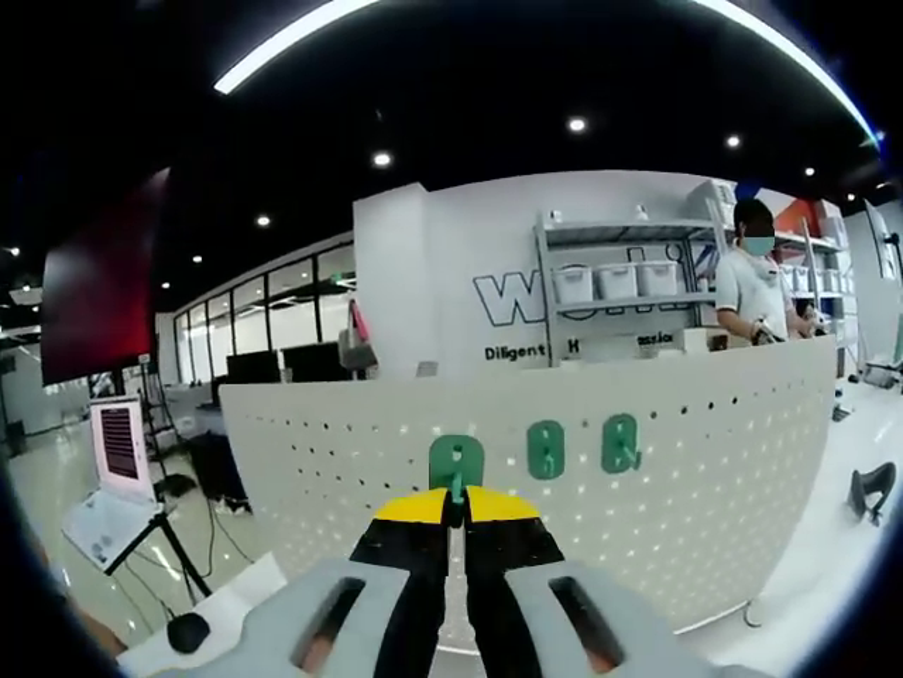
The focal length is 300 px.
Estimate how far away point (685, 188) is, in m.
2.012
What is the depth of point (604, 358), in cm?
188.3
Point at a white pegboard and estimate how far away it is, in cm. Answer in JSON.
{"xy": [354, 451], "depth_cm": 23.1}
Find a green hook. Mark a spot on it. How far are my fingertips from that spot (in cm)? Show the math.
Where the fingertips would meet: pixel (480, 471), depth ≈ 12.8 cm
Green hook: pixel (456, 464), depth ≈ 12.6 cm
Ahead = object depth - fingertip depth = 12.6 - 12.8 = -0.2 cm
Right of the fingertips ≈ -1.1 cm
Down from the fingertips ≈ -0.4 cm
Total distance = √(ahead² + right² + down²) = √((-0.2)² + (-1.1)² + (-0.4)²) = 1.2 cm
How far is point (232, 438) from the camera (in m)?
0.288
